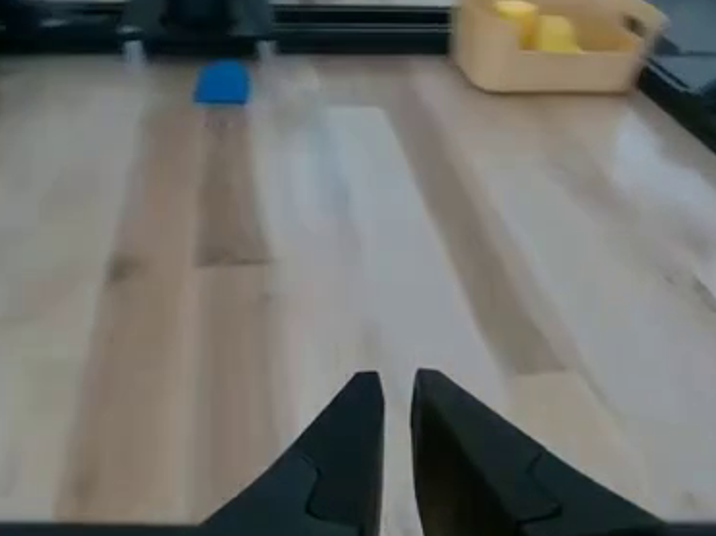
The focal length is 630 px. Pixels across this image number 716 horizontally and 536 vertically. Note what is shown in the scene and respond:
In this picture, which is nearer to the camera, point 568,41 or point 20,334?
point 20,334

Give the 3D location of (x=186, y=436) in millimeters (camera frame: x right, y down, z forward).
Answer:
(-66, 64, 233)

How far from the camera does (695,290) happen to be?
328mm

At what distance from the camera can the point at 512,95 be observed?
50.9cm

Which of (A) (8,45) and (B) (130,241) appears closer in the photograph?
(B) (130,241)

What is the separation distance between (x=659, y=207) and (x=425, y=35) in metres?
0.27

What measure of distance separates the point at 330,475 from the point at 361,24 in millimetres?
572

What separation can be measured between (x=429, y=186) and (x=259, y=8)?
0.26 m

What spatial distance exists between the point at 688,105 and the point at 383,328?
338mm

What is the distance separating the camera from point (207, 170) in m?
0.39

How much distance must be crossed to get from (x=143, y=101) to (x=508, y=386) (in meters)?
0.34

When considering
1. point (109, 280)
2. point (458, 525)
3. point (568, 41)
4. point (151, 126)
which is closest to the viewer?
point (458, 525)

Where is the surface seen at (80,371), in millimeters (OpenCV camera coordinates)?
(-116, 43, 254)

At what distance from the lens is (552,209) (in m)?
0.38

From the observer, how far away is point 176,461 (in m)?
0.22

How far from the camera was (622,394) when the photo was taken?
0.27 meters

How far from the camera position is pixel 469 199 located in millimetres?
380

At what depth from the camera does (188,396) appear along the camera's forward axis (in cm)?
24.9

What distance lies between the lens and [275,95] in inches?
18.89

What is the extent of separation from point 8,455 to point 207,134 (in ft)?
0.85

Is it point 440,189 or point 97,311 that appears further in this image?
point 440,189

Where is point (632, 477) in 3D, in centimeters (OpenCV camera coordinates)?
(10.4, 7.9, 23.5)

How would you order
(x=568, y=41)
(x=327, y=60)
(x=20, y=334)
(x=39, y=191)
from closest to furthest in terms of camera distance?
(x=20, y=334) → (x=39, y=191) → (x=568, y=41) → (x=327, y=60)
